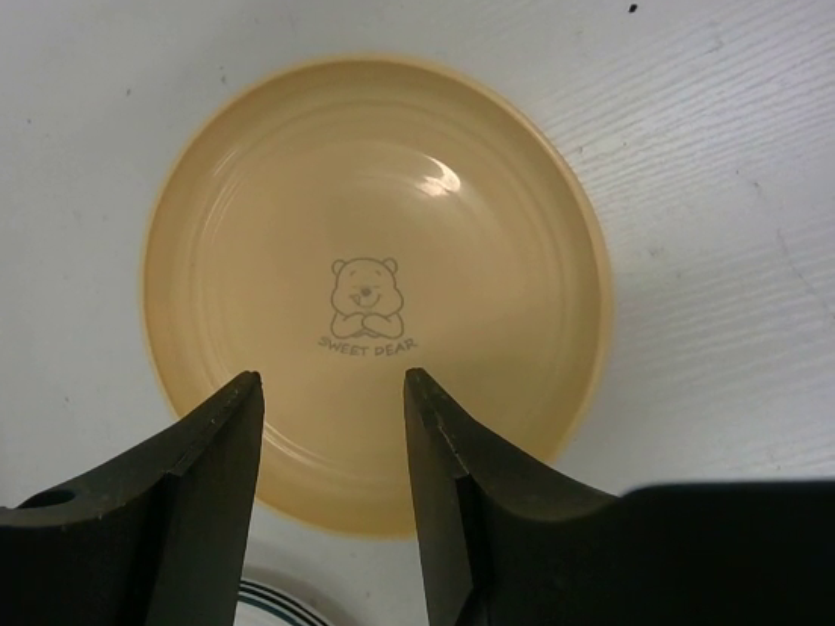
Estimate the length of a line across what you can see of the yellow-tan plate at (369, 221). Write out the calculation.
True size ≈ 19.9 cm
Opposite edges: (168, 395), (575, 181)
Size in the image = √((575 − 168)² + (395 − 181)²) = 460 px
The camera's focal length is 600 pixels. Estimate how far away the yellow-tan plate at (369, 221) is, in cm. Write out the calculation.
Distance = focal length × true size ÷ size in the image = 600 × 19.9 ÷ 460 = 26.0 cm
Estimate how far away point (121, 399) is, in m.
0.34
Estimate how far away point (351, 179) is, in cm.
26.5
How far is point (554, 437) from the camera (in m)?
0.23
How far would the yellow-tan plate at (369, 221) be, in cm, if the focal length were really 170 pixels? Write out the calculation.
Distance = focal length × true size ÷ size in the image = 170 × 19.9 ÷ 460 = 7.4 cm
